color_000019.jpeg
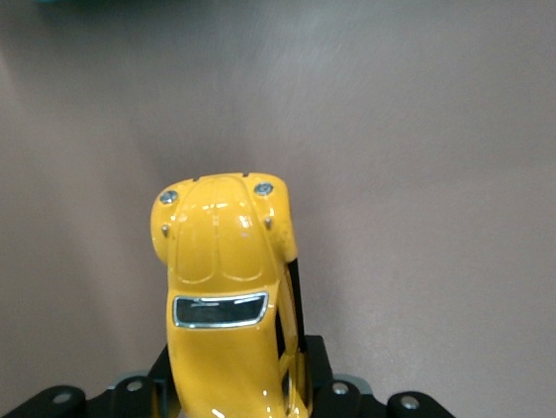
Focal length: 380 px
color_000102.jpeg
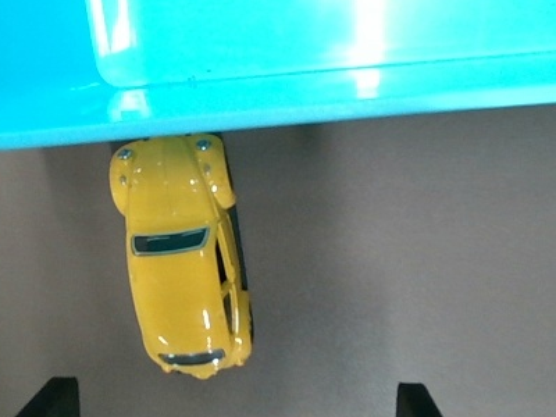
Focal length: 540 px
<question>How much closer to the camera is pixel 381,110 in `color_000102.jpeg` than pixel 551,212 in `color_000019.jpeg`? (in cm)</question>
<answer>11.4 cm</answer>
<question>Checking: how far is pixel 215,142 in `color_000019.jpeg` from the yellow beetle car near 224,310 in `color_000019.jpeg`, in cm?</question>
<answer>14.0 cm</answer>
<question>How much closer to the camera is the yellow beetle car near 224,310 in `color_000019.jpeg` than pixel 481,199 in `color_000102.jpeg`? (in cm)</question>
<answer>11.7 cm</answer>
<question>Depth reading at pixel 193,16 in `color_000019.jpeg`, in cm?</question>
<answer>21.9 cm</answer>
